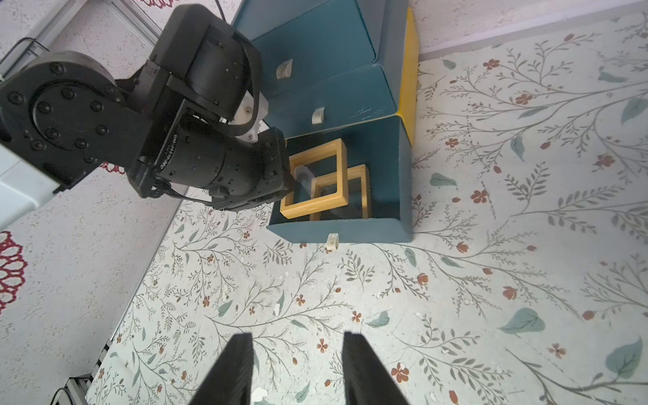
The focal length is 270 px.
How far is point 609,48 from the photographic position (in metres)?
0.34

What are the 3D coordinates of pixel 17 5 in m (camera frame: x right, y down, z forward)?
(-0.572, -0.343, 0.442)

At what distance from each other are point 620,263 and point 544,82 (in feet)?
0.69

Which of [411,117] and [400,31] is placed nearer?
[400,31]

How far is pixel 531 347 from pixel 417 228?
0.14 metres

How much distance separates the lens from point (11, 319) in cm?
47.3

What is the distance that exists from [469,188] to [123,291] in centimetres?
76.6

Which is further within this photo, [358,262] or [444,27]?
[444,27]

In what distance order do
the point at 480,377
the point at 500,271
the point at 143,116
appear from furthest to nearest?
the point at 500,271 → the point at 480,377 → the point at 143,116

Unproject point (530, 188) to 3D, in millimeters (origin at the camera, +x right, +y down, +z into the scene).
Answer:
(218, -15, 317)

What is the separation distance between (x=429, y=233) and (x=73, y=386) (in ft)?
2.52

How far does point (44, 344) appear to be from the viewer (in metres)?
0.52

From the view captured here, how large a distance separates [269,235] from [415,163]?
0.835 feet

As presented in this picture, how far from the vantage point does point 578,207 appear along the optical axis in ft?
0.96

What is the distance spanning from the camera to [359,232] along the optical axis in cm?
34.5

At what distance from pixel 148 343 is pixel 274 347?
11.63 inches

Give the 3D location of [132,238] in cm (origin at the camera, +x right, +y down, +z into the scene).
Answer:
(-48.7, 8.6, 64.6)

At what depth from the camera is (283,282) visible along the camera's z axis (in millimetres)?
410

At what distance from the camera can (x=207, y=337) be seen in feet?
1.42

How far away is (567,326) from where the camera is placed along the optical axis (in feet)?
0.85

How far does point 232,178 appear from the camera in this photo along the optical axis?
255mm

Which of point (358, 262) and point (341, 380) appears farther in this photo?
point (358, 262)

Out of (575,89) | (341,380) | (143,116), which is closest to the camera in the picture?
(143,116)
